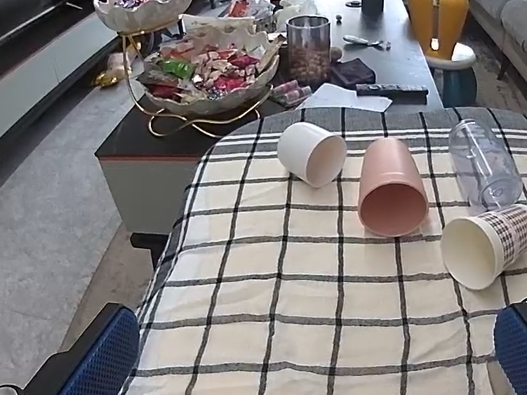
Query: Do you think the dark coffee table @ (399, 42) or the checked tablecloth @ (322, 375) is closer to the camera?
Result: the checked tablecloth
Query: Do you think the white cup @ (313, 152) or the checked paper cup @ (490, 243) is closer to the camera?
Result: the checked paper cup
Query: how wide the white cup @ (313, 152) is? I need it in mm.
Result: 86 mm
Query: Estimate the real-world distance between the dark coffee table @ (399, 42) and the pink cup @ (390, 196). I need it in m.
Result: 0.884 m
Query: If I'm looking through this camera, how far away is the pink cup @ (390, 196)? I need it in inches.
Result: 18.6 in
